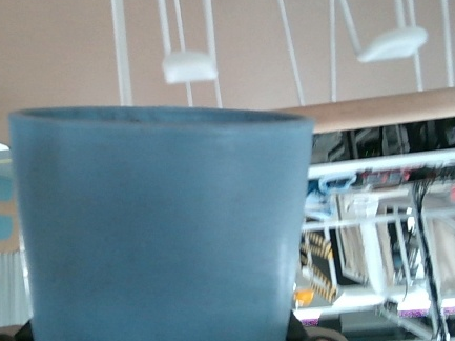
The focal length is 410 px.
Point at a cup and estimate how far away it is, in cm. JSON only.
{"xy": [162, 213], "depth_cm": 8.2}
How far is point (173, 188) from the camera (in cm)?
8.1
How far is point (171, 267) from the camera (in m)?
0.086
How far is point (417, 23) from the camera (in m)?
0.490
